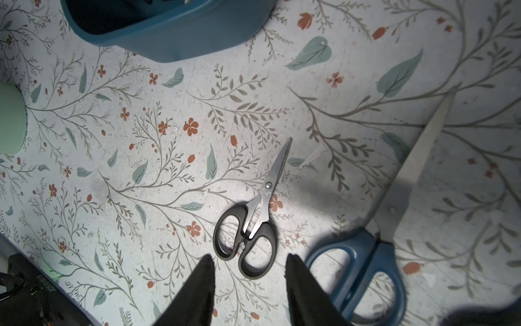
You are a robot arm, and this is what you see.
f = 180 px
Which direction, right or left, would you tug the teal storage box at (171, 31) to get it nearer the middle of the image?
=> right
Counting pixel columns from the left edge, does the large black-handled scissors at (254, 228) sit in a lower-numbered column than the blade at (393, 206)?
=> yes
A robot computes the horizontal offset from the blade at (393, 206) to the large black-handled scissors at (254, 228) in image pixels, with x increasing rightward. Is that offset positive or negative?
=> negative
